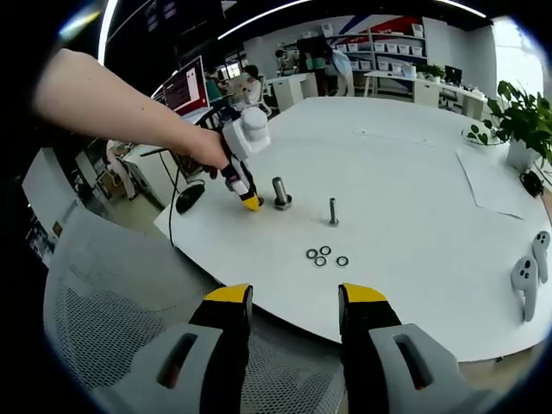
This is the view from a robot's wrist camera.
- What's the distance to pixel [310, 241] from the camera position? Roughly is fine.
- ~30 centimetres.
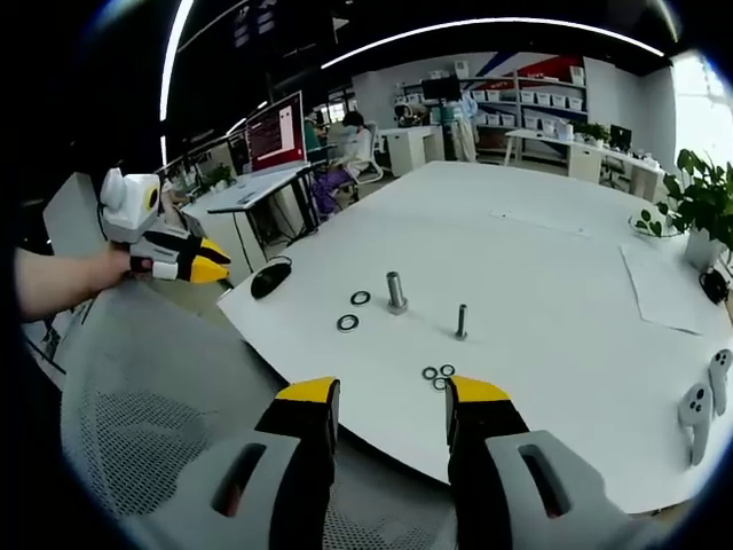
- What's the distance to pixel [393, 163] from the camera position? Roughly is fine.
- ~375 centimetres.
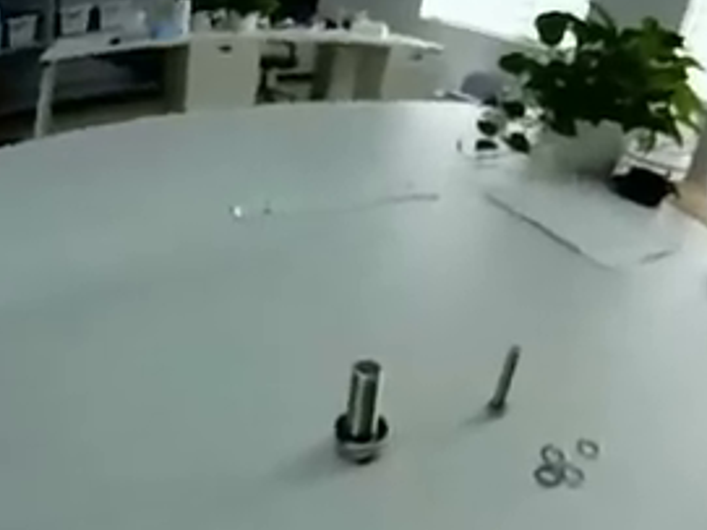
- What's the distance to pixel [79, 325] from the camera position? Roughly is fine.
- ~46 centimetres.
